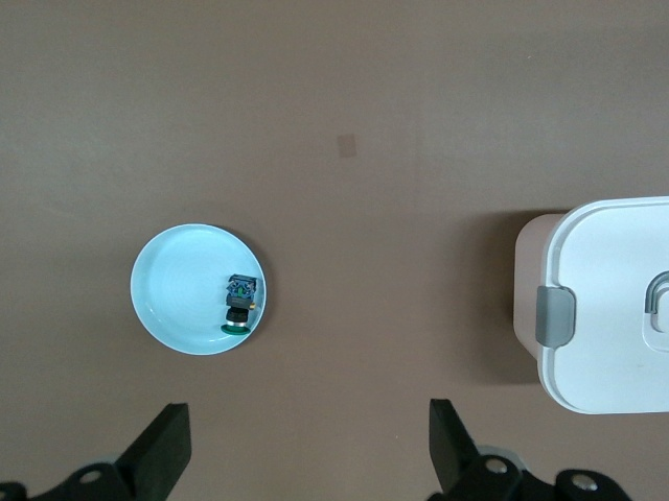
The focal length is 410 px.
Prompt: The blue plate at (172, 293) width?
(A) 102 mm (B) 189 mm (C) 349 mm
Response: (B) 189 mm

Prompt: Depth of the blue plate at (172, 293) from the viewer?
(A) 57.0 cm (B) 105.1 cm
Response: (A) 57.0 cm

